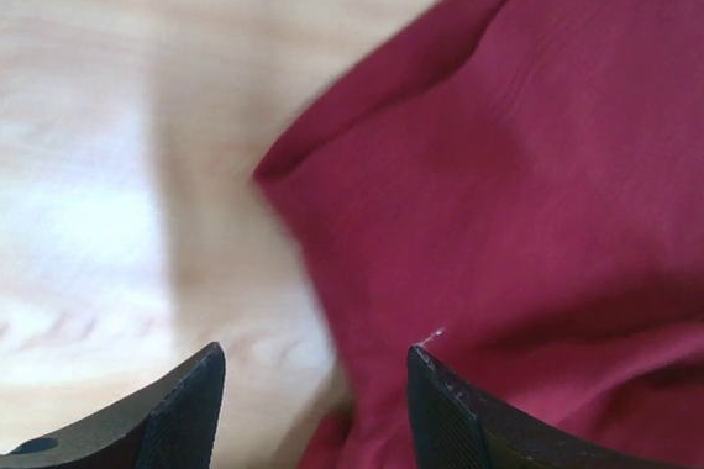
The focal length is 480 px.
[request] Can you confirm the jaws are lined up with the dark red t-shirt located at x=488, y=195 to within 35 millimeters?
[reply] no
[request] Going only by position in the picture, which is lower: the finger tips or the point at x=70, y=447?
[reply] The point at x=70, y=447 is lower in the picture.
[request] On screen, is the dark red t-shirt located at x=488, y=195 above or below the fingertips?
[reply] In the photo, the dark red t-shirt located at x=488, y=195 is above the fingertips.
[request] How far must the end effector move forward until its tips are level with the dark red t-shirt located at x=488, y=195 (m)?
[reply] About 0.059 meters, forward only.
